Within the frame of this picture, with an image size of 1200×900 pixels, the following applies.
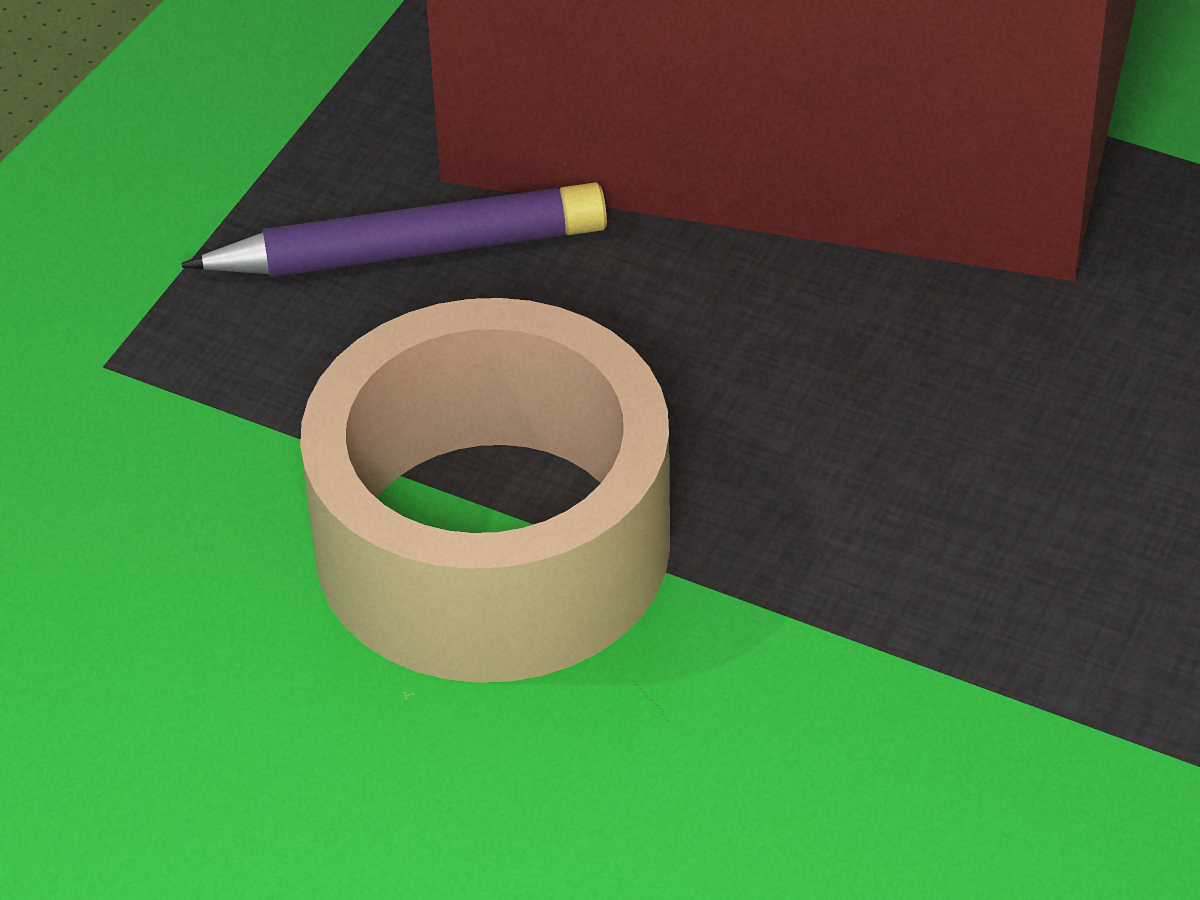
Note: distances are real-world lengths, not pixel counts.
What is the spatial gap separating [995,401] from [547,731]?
177 mm

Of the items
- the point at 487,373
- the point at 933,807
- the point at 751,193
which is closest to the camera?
the point at 933,807

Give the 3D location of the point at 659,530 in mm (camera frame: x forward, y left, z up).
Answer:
(927, -16, -22)

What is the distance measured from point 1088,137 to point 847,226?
0.282ft

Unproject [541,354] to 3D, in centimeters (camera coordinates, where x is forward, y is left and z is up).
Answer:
(95.0, 1.6, 2.7)

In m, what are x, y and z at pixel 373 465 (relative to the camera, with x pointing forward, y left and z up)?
(0.958, 0.064, -0.004)

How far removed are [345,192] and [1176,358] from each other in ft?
0.860

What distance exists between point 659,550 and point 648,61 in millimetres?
158

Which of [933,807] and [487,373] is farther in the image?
[487,373]

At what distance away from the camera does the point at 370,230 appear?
3.359 ft

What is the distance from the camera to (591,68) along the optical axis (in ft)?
3.307

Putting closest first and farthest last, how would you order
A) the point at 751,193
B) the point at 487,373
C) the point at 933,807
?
the point at 933,807, the point at 487,373, the point at 751,193

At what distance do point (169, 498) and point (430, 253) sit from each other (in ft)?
0.391

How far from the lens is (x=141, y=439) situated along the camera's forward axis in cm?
98.7

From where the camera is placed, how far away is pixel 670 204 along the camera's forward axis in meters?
1.041

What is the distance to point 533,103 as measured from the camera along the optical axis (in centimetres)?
102.4

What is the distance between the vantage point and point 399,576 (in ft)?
2.944

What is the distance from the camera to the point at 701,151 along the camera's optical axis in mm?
1022

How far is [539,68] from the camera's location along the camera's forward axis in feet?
3.325

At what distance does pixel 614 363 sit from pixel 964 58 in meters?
0.138

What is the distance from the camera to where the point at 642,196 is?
104.2 centimetres

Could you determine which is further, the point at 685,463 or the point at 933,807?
the point at 685,463

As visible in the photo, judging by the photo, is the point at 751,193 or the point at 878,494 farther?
the point at 751,193
